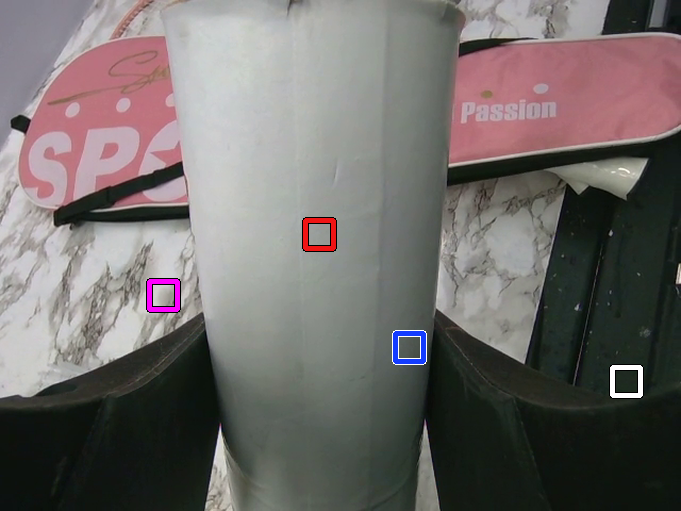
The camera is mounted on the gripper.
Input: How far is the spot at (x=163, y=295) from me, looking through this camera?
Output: 16.3 inches
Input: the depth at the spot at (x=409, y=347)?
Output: 3.8 inches
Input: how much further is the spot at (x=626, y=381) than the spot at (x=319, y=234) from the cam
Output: 8.2 inches
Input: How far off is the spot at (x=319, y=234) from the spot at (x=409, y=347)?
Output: 1.4 inches
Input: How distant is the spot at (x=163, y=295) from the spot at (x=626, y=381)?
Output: 15.8 inches
